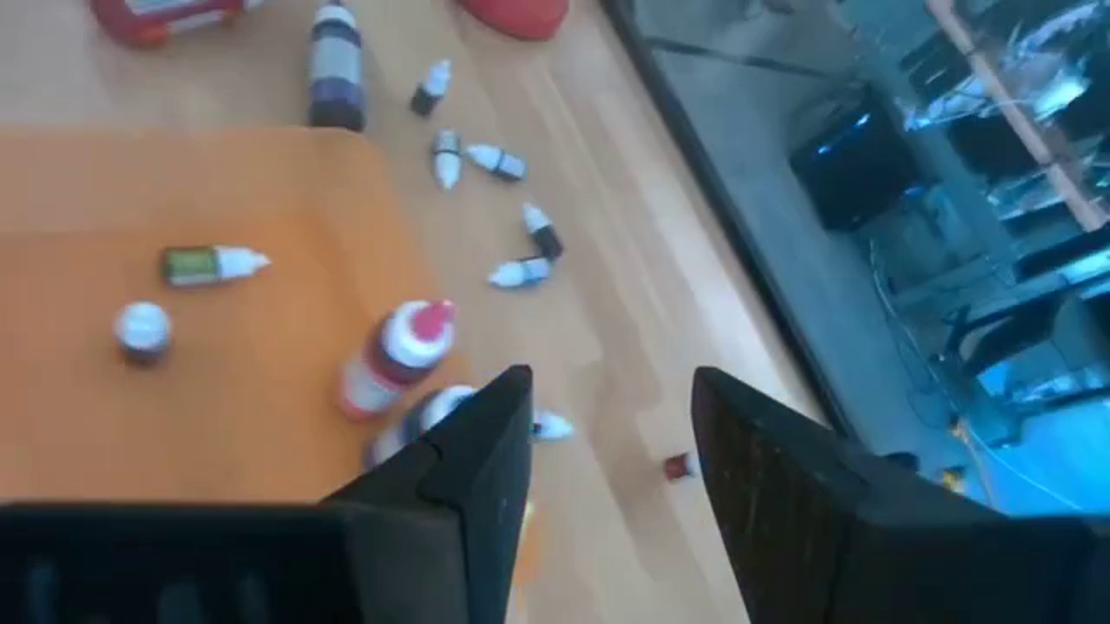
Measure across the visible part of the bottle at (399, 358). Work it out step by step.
Physical size ≈ 3.3 cm
Opposite edges: (372, 331), (421, 380)
Size in pixels = sqrt((421 - 372)^2 + (380 - 331)^2) = 69 px
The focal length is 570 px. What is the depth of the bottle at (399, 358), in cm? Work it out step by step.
Distance from the camera = focal length * physical size / size in pixels = 570 * 3.3 / 69 = 27.3 cm
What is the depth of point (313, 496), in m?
0.286
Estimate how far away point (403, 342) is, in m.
0.249
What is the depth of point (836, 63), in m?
2.702
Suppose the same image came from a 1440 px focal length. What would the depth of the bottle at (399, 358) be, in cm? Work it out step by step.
Distance from the camera = focal length * physical size / size in pixels = 1440 * 3.3 / 69 = 68.9 cm
